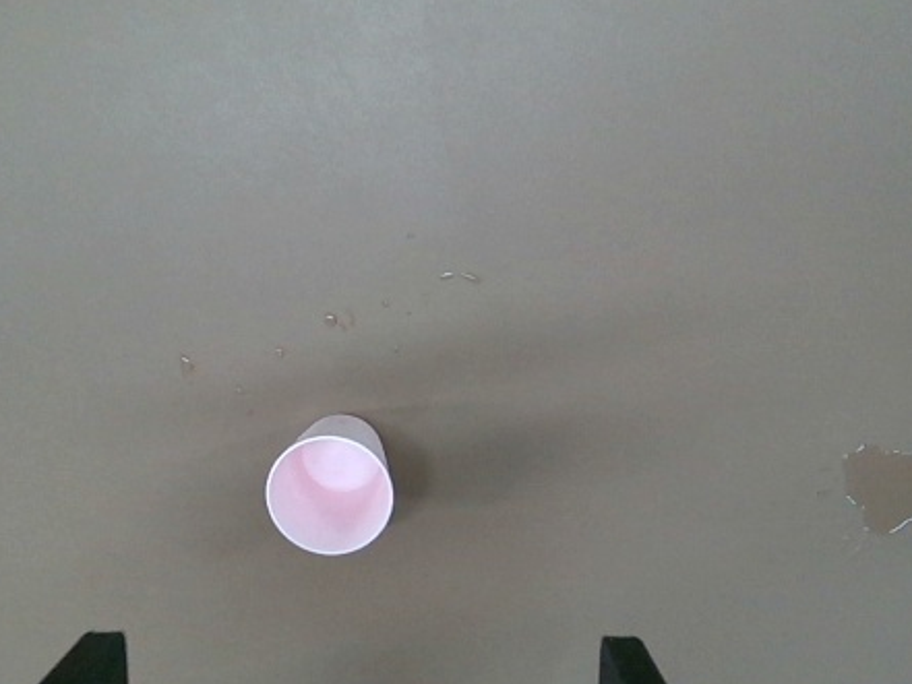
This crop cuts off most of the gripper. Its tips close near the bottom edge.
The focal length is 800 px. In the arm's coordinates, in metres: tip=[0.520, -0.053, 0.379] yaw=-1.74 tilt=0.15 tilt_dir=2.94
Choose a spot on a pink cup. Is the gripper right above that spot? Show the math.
Pink cup: pixel (331, 486)
Spot straight below the gripper: (404, 308)
Gap right in the image ≈ -0.053 m
Gap up in the image ≈ -0.123 m
Image right, in the arm's axes = (cos(yaw), sin(yaw)) = (cos(-1.74), sin(-1.74)) = (-0.168, -0.986)
Image up, in the arm's axes = (-sin(yaw), cos(yaw)) = (0.986, -0.168)
Move = gap right · image right + gap up · image up = -0.053 · (-0.168, -0.986) + (-0.123) · (0.986, -0.168) = (-0.112, 0.073) m
Target = tip + move = (0.520, -0.053) + (-0.112, 0.073) = (0.408, 0.020) m
Length of the move = √((-0.112)² + 0.073²) = 0.134 m
Lined up (within 0.02 m)? 0.134 ≥ 0.02, so no
